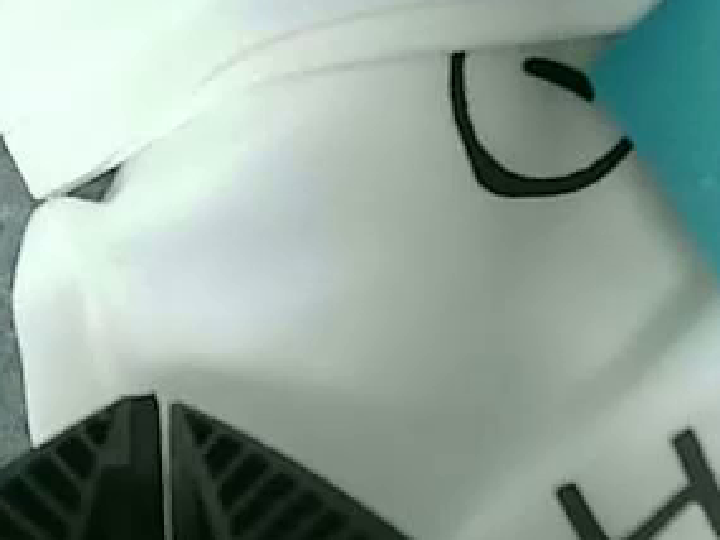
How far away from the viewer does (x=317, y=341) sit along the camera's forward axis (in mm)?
138

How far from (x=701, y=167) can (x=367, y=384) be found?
0.148 ft

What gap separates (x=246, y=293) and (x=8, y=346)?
40mm

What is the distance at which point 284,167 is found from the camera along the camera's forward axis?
0.13 meters

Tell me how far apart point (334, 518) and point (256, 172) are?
4.4 cm

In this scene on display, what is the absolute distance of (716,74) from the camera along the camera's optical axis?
0.423 ft

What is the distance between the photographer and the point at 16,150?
0.500 ft

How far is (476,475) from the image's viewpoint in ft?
0.46

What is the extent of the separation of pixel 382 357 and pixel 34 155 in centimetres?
5.4

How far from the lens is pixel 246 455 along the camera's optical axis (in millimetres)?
119

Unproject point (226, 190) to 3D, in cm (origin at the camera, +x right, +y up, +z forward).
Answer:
(-1.6, 0.9, 13.5)

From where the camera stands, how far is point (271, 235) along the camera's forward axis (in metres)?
0.14

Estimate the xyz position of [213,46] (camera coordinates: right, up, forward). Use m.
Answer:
(-0.018, 0.027, 0.135)

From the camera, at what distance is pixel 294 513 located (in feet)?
0.36

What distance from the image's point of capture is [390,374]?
0.454 feet

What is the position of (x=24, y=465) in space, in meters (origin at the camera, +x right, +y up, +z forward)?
(-0.034, -0.020, 0.114)

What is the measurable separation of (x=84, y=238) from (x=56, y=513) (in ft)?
0.14

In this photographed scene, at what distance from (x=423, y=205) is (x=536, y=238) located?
0.01 meters
